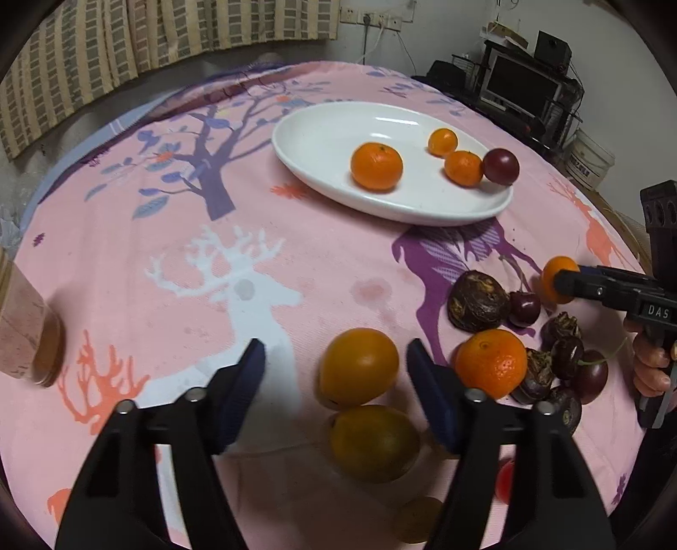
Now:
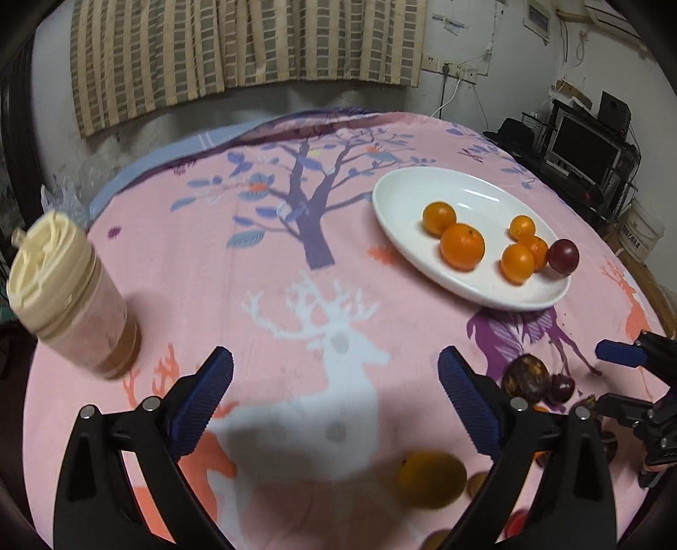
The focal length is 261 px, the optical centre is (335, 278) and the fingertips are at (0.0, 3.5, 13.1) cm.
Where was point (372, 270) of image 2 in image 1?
[275, 207]
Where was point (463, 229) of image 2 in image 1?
[373, 147]
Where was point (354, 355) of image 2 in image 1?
[260, 300]
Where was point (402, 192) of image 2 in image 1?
[307, 129]
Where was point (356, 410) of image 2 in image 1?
[268, 362]
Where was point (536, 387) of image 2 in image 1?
[491, 307]
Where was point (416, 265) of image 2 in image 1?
[324, 192]
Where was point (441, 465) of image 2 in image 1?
[386, 430]
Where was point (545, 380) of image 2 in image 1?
[500, 298]
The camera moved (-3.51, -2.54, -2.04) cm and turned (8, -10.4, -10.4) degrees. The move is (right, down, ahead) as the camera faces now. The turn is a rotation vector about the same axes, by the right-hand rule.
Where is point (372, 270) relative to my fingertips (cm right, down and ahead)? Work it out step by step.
Match in image 1: (275, 207)
Lens distortion: small
Corrected for the turn = (275, 207) rotated by (-8, 10.4, 10.4) degrees = (334, 241)
Shift in x = 334 - 372 = -38 px
Pixels from centre = 334 - 335 = -1 px
Depth = (focal length × move right - pixels from centre × move ahead) / shift = (261 × (-3.51) - (-1) × (-2.04)) / (-38) = (-916.11 - 2.04) / (-38) = -918.15 / (-38) = 24.2 cm
Right of the camera = (x - centre x) × depth / focal length = (372 - 335) × 24.2 / 261 = 3.4 cm
Down from the camera = (y - centre y) × depth / focal length = (270 - 278) × 24.2 / 261 = -0.7 cm
Offset = (right, down, depth) - fingertips = (3.4, -0.7, 24.2) - (0.0, 3.5, 13.1) = (3.4, -4.2, 11.1) cm
Would closing now pinch that exact spot? no
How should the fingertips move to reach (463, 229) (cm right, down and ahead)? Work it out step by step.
Match in image 1: (373, 147)
Lens distortion: too large to triangulate
Depth ≈ 21.8 cm
Right of the camera ≈ 11.9 cm
Down from the camera ≈ -4.6 cm
Offset = (right, down, depth) - fingertips = (11.9, -4.6, 21.8) - (0.0, 3.5, 13.1) = (11.9, -8.1, 8.7) cm
Would closing now pinch that exact spot? no
